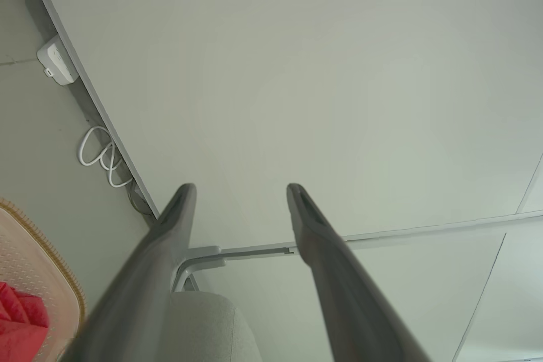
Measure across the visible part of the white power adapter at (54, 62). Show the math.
Physical size ~ 6.2 cm
Endpoints: (45, 68), (68, 56)
Apparent size = sqrt((68 - 45)**2 + (68 - 56)**2) = 26 px
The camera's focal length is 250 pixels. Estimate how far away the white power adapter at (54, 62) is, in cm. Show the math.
Depth = focal length * physical size / apparent size = 250 * 6.2 / 26 = 59.6 cm
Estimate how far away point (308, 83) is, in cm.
59.5
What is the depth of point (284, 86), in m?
0.601
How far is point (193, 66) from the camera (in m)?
0.586
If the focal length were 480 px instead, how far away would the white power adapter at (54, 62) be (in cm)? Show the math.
Depth = focal length * physical size / apparent size = 480 * 6.2 / 26 = 114.5 cm
